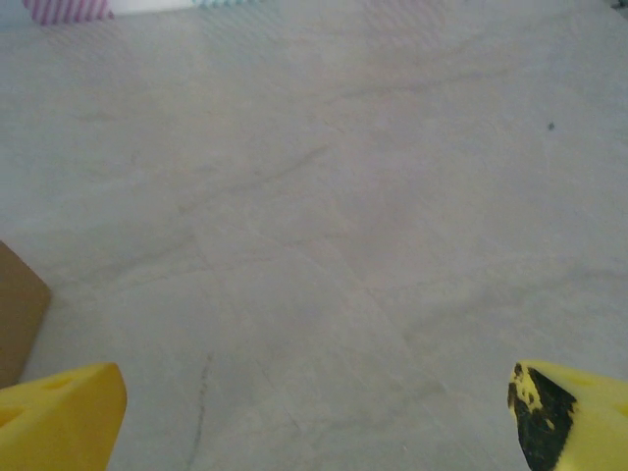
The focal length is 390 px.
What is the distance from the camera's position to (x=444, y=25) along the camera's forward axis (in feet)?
1.051

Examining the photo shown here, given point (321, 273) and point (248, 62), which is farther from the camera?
point (248, 62)

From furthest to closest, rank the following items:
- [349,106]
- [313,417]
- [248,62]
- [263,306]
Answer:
1. [248,62]
2. [349,106]
3. [263,306]
4. [313,417]

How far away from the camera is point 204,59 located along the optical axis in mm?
324

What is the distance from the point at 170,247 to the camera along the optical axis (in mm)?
200

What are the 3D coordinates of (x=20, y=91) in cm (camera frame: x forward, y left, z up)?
(32.3, 24.4, 12.3)

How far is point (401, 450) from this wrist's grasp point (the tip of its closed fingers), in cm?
6.4

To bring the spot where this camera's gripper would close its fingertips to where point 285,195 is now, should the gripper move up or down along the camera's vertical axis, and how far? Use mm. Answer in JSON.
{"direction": "up", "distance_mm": 58}

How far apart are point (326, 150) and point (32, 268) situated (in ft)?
0.571

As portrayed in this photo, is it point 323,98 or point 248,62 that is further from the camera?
point 248,62

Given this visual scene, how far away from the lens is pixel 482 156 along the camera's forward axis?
0.719 ft

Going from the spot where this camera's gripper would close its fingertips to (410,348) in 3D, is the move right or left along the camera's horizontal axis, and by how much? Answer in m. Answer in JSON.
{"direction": "right", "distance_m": 0.039}

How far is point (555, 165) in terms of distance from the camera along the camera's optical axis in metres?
0.209

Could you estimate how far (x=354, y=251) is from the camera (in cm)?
18.7

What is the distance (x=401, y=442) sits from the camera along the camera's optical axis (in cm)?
13.5

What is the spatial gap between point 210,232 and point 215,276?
2.9cm

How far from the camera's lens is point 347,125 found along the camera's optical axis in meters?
0.249

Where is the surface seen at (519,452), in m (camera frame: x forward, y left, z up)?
(0.129, -0.071, -0.073)

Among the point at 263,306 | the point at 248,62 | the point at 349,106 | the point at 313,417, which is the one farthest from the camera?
the point at 248,62

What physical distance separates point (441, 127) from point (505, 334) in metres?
0.137

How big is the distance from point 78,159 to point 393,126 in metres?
0.210

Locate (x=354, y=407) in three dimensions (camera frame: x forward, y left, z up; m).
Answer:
(0.143, -0.017, -0.064)

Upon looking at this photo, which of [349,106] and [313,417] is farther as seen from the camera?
[349,106]

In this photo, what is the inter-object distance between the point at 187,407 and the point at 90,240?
11.3cm

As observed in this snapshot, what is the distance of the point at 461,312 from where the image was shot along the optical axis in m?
0.162

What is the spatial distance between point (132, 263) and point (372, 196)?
129mm

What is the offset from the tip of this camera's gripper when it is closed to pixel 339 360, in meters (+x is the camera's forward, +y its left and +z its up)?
(0.062, -0.010, -0.015)
